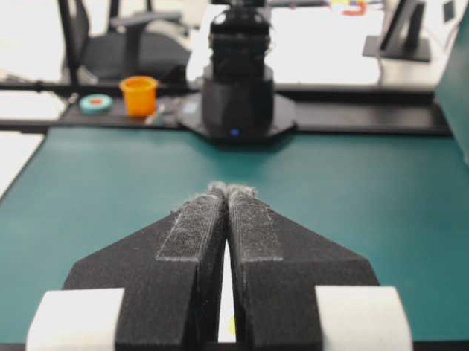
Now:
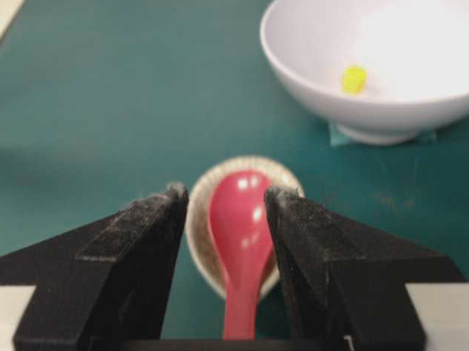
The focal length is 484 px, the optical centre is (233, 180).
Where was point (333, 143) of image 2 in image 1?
out of view
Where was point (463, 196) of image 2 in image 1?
out of view
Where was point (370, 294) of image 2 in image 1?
on the gripper
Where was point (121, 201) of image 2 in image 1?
out of view
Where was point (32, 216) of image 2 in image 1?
out of view
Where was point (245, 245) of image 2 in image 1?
out of view
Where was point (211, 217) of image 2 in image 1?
out of view
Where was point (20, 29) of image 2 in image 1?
out of view
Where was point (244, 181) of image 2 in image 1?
out of view
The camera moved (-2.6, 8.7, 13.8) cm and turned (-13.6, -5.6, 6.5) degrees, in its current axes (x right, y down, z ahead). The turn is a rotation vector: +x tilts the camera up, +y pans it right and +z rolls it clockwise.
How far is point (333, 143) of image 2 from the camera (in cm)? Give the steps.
Same point in image 1: out of view, so can't triangulate
Depth: about 31.7 cm
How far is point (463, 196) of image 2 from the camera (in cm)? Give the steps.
Same point in image 1: out of view, so can't triangulate
Depth: about 27.6 cm
